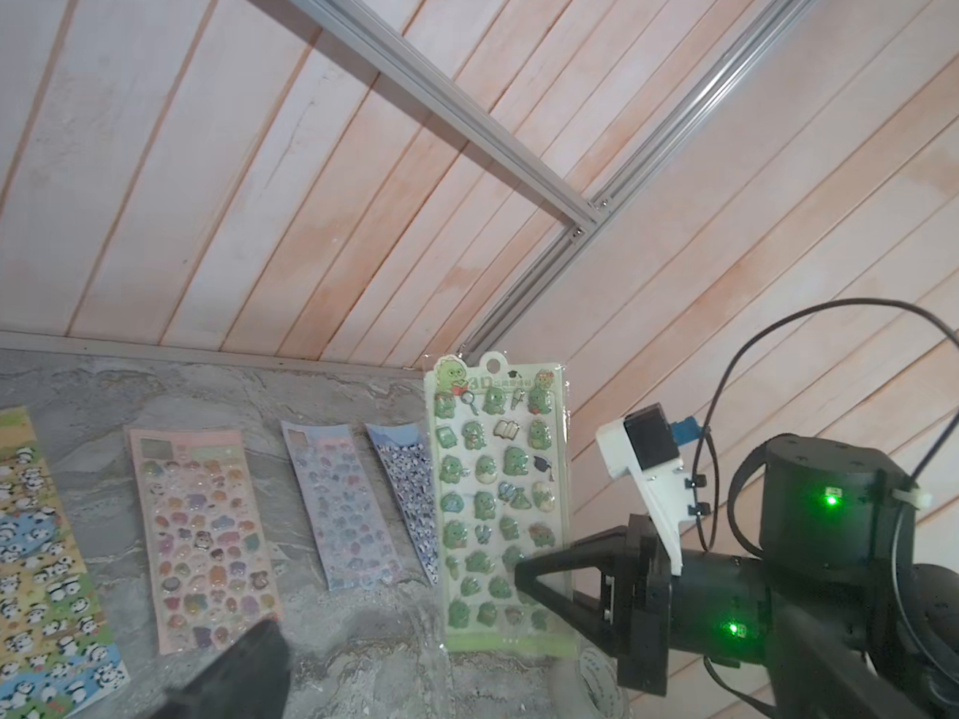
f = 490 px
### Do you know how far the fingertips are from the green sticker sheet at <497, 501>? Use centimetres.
23.7 centimetres

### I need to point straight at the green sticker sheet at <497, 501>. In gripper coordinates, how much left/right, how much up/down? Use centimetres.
left 2.2 centimetres, down 14.0 centimetres

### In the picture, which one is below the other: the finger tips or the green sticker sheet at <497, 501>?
the finger tips

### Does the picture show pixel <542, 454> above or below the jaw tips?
above

